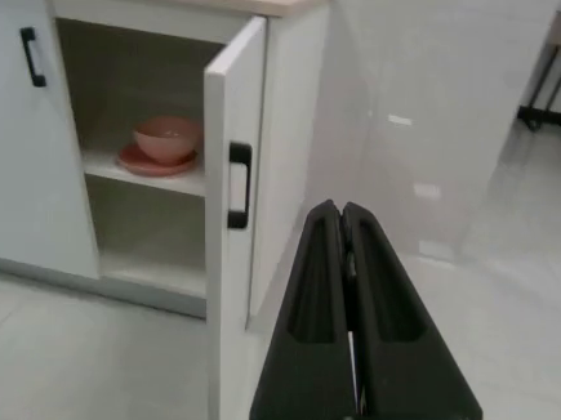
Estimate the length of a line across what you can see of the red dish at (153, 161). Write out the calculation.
True size ~ 16.6 cm
Endpoints: (119, 156), (193, 168)
Apparent size = sqrt((193 - 119)**2 + (168 - 156)**2) = 75 px
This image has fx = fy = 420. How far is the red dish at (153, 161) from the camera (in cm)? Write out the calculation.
Distance from the camera = focal length * true size / apparent size = 420 * 16.6 / 75 = 93.0 cm
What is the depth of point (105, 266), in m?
1.06
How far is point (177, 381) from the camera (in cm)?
94.4
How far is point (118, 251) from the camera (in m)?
1.10
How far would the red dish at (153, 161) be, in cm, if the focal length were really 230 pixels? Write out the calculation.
Distance from the camera = focal length * true size / apparent size = 230 * 16.6 / 75 = 50.9 cm
